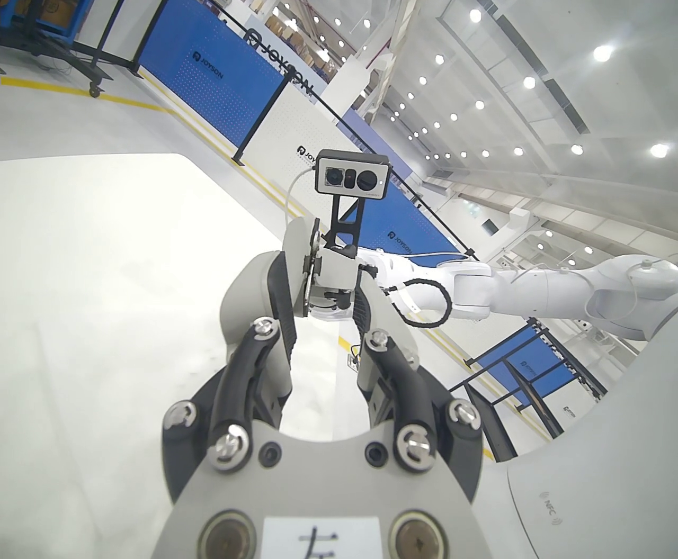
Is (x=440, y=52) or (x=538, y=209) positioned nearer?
(x=440, y=52)

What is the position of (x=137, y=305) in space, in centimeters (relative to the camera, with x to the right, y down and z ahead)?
(-23.7, 3.1, 30.3)

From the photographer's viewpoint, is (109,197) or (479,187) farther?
(479,187)

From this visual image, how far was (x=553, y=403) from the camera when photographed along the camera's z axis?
4.583 meters

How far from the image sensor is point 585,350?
434.0 cm

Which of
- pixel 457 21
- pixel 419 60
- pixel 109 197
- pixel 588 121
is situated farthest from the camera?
pixel 419 60

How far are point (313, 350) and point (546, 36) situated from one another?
17.696ft

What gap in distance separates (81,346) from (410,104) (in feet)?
27.566

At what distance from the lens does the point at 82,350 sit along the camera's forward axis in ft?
0.759

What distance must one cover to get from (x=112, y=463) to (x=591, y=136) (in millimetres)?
6431

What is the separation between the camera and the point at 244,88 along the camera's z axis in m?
2.770

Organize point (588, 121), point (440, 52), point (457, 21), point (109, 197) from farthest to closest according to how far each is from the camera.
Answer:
1. point (440, 52)
2. point (457, 21)
3. point (588, 121)
4. point (109, 197)

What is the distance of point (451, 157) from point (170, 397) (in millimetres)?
8490

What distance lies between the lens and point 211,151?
9.066 feet

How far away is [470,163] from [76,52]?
8.164 metres

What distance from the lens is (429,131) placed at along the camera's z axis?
6.837 m

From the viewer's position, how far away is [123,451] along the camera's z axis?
0.206 m

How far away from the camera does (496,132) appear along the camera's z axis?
221.73 inches

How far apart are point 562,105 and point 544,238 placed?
2963mm

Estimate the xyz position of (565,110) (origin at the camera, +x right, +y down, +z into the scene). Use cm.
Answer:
(403.8, -291.3, 394.2)

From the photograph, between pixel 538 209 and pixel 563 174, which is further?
pixel 538 209

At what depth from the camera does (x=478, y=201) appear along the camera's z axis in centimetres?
640.6

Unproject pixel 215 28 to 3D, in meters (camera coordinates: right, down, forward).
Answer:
(-1.229, -2.721, 2.524)
